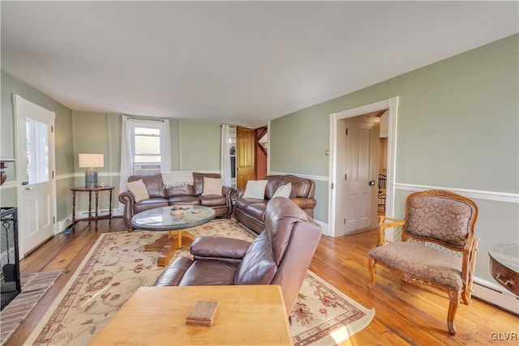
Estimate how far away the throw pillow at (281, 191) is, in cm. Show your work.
Endpoints: (273, 193), (290, 193)
True size ≈ 29.1 cm
Size in the image = 290 − 273 = 17 px
Focal length ≈ 220 px
Distance from the camera = focal length × true size ÷ size in the image = 220 × 29.1 ÷ 17 = 376.6 cm
